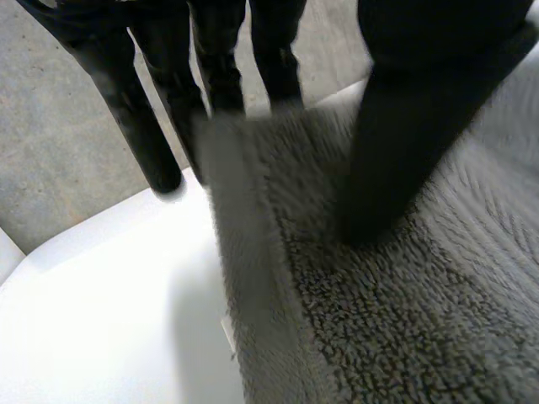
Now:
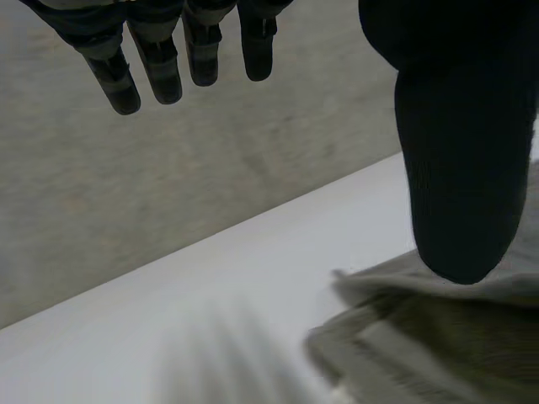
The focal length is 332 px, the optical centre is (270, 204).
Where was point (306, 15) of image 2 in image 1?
out of view
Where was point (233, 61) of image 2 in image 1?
out of view
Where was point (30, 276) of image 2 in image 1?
[93, 167]
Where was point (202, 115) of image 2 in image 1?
out of view
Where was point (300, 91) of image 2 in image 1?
out of view
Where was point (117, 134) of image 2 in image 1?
out of view
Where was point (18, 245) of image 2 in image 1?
[73, 130]
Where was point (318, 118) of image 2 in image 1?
out of view
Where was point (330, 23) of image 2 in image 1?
out of view
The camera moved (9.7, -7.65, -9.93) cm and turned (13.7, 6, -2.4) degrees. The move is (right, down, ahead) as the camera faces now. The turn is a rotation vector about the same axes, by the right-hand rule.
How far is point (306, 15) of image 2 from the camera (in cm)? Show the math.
Same point in image 1: out of view, so can't triangulate
Depth ≈ 69.9 cm
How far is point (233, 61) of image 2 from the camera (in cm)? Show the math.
Same point in image 1: out of view, so can't triangulate
Depth ≈ 65.1 cm
